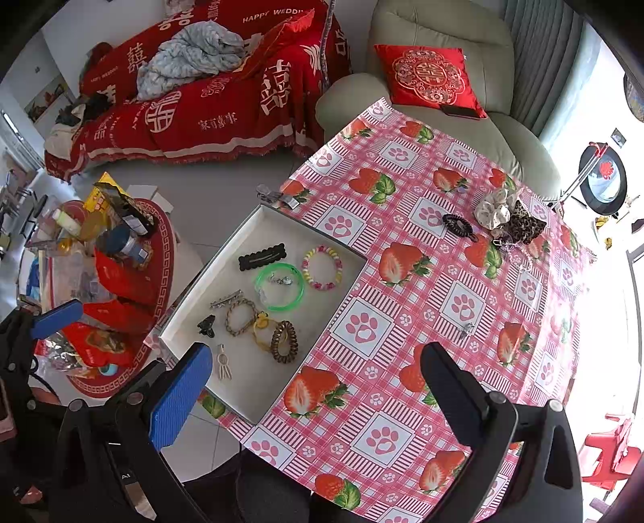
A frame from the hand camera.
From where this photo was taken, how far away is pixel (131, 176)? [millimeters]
About 1314 millimeters.
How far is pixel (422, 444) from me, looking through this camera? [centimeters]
About 28.4 centimeters.
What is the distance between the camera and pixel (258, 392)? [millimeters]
About 327 millimeters.
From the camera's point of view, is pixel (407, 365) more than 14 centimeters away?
Yes.
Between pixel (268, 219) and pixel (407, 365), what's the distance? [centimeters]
About 33.9 centimeters.
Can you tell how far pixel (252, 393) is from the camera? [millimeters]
About 326 millimeters.
